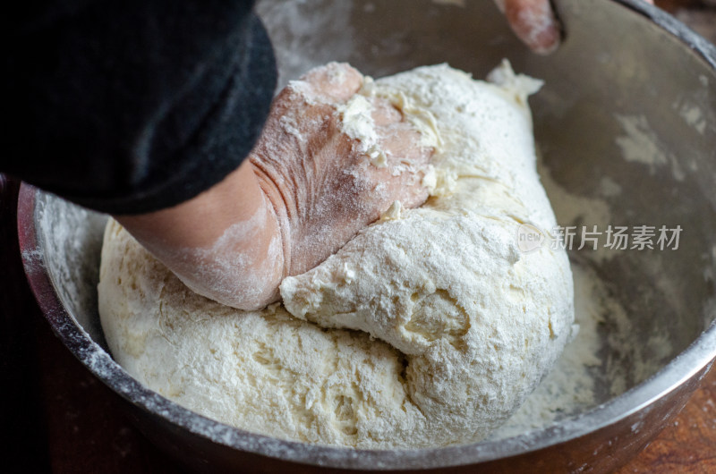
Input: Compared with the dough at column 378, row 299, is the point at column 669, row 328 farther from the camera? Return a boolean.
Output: true
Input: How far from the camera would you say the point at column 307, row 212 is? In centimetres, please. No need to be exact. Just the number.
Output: 55
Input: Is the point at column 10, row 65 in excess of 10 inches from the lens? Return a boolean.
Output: true
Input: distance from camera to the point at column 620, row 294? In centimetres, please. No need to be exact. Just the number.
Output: 71
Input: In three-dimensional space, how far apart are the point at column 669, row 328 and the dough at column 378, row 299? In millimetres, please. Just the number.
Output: 255
